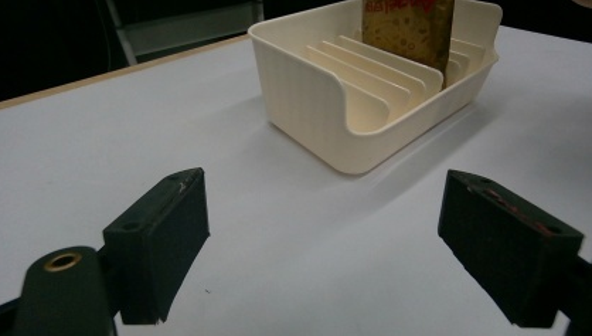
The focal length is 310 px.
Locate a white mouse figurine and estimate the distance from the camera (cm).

No white mouse figurine visible.

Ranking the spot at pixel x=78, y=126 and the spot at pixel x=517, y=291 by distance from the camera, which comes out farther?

spot at pixel x=78, y=126

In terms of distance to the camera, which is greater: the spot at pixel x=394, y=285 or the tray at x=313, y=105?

tray at x=313, y=105

